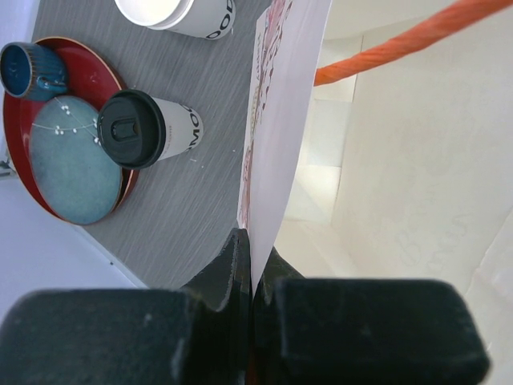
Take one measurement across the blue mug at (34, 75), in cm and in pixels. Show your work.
Real span ≈ 8.1 cm
Edges: (34, 44), (34, 100)
Apparent span = 100 − 44 = 56 px
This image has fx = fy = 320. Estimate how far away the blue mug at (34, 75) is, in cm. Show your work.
Distance = focal length × real span ÷ apparent span = 320 × 8.1 ÷ 56 = 46.3 cm
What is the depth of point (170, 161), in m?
0.472
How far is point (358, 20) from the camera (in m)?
0.340
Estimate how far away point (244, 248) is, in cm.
11.4
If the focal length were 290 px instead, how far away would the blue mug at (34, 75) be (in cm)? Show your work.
Distance = focal length × real span ÷ apparent span = 290 × 8.1 ÷ 56 = 41.9 cm
